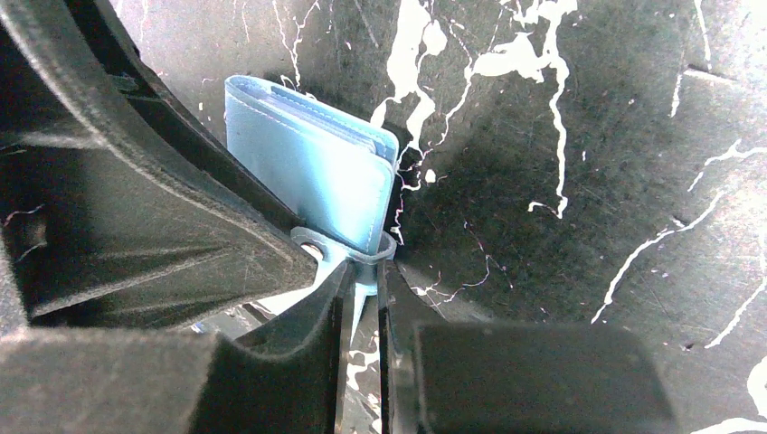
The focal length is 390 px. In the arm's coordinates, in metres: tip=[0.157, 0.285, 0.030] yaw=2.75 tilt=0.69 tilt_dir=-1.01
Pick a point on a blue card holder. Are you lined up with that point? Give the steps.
Blue card holder: pixel (320, 157)
Where the gripper would land if it went straight down: (363, 267)
Gap right in the image ≈ -0.015 m
Gap up in the image ≈ 0.041 m
Image right, in the arm's axes = (cos(yaw), sin(yaw)) = (cos(2.75), sin(2.75)) = (-0.924, 0.382)
Image up, in the arm's axes = (-sin(yaw), cos(yaw)) = (-0.382, -0.924)
Move = gap right · image right + gap up · image up = -0.015 · (-0.924, 0.382) + 0.041 · (-0.382, -0.924) = (-0.002, -0.044) m
Target = tip + move = (0.157, 0.285) + (-0.002, -0.044) = (0.155, 0.241) m
Distance to move = √((-0.002)² + (-0.044)²) = 0.044 m
Lined up (within 0.02 m)? 0.044 ≥ 0.02, so no
